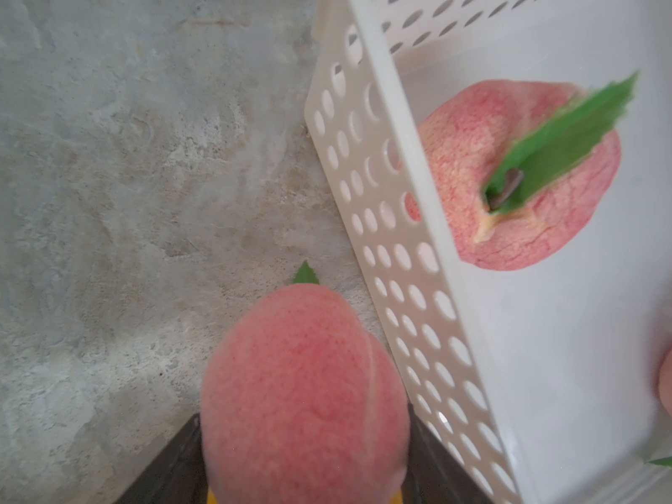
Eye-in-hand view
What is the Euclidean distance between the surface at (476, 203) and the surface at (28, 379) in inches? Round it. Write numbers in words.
Eight inches
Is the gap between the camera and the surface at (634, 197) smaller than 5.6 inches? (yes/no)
No
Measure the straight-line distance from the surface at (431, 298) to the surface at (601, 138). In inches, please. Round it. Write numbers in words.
Two inches
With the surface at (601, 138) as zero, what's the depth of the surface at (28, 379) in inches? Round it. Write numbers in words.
One inch
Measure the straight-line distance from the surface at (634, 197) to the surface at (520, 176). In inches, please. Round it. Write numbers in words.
Six inches
